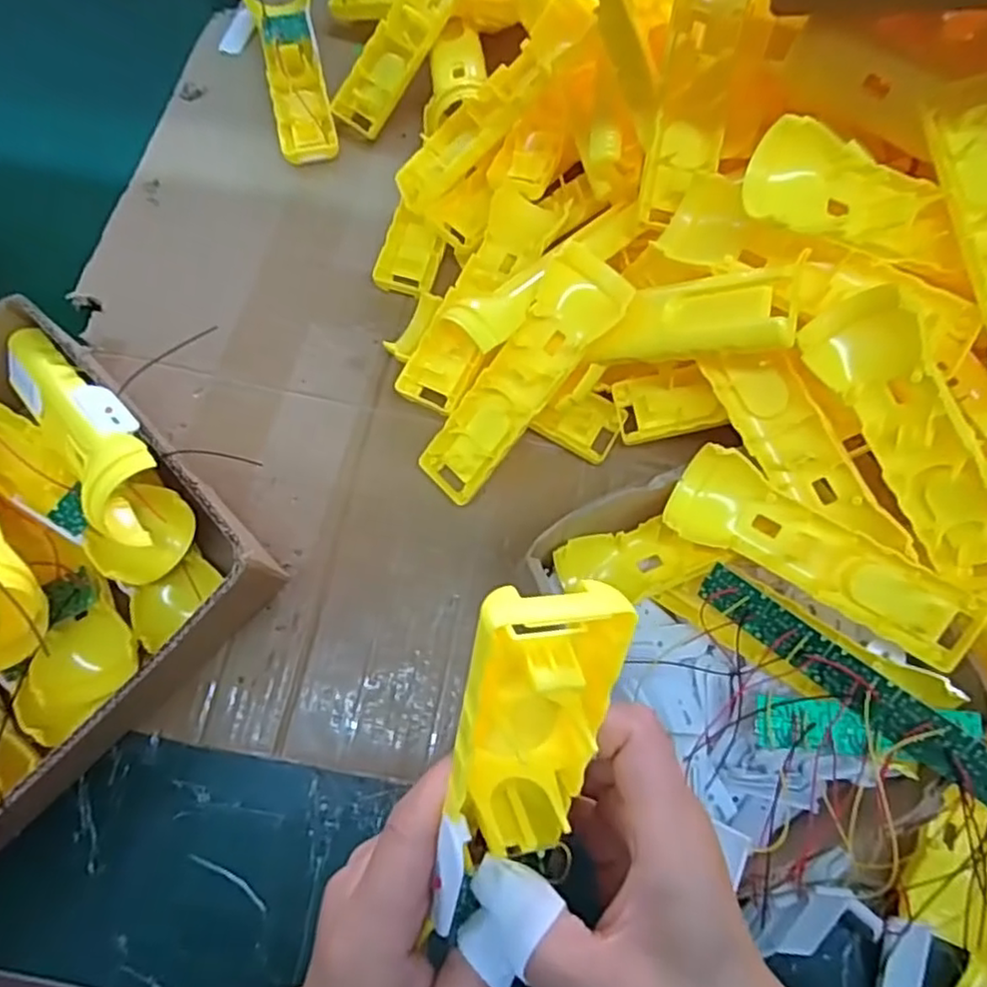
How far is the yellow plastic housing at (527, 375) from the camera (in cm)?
40.3
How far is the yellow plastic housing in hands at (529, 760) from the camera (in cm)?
19.7
